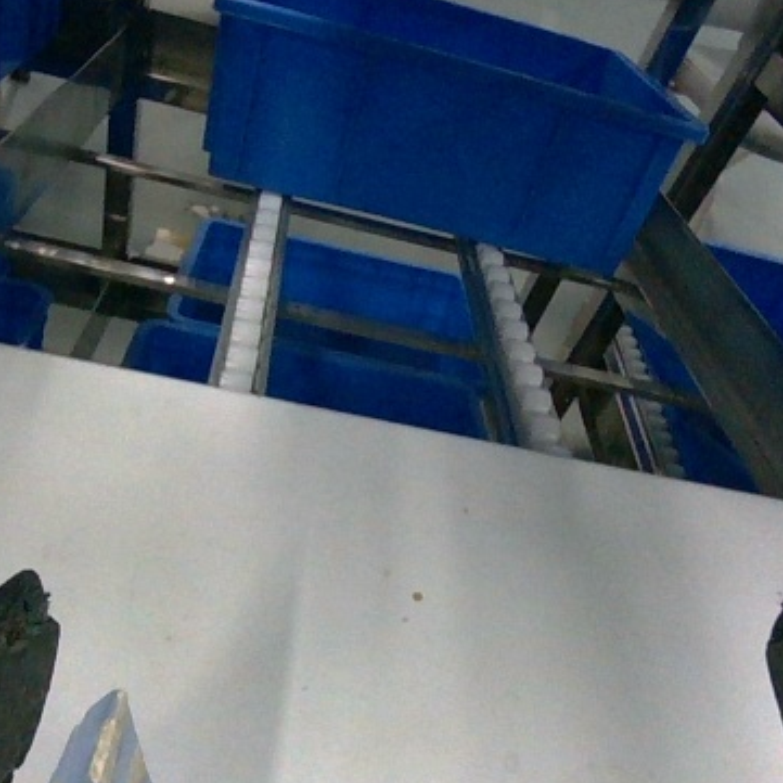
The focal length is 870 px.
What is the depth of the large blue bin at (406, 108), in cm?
81.5
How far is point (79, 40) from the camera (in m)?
1.015
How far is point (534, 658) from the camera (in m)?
0.410
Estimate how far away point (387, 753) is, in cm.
36.3
